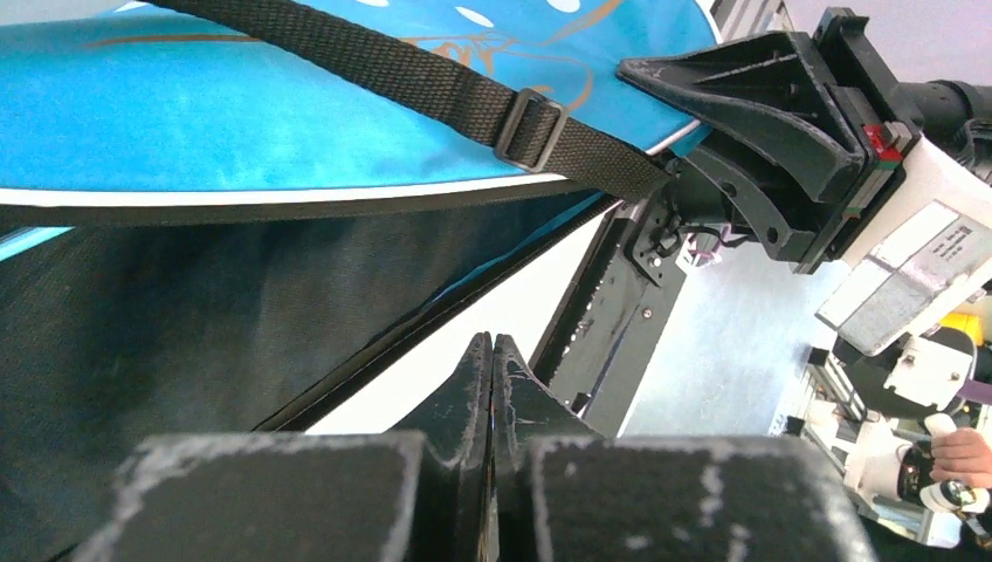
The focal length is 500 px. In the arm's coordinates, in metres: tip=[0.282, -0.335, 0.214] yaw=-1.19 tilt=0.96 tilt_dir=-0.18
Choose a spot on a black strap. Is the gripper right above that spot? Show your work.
Black strap: at (511, 120)
Spot straight below the gripper: (304, 284)
Gap right in the image ≈ 0.017 m
Gap up in the image ≈ 0.069 m
Image right, in the arm's axes = (cos(yaw), sin(yaw)) = (cos(-1.19), sin(-1.19)) = (0.372, -0.928)
Image up, in the arm's axes = (-sin(yaw), cos(yaw)) = (0.928, 0.372)
Move = gap right · image right + gap up · image up = 0.017 · (0.372, -0.928) + 0.069 · (0.928, 0.372) = (0.070, 0.010) m
Goal = tip + move = (0.282, -0.335) + (0.070, 0.010) = (0.352, -0.325) m
Distance to move = √(0.070² + 0.010²) = 0.071 m
Lined up (within 0.02 m)? 0.071 ≥ 0.02, so no
